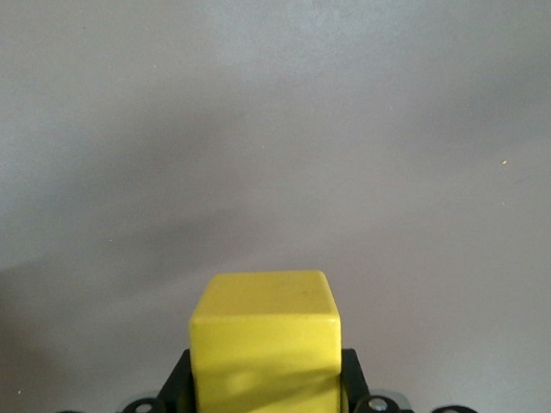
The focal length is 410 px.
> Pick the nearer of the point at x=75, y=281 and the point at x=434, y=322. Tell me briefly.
Going with the point at x=75, y=281.
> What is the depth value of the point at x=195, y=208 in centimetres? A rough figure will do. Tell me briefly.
Roughly 41 cm from the viewpoint.
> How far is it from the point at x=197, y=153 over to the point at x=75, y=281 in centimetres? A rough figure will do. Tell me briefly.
It comes to 19 cm.
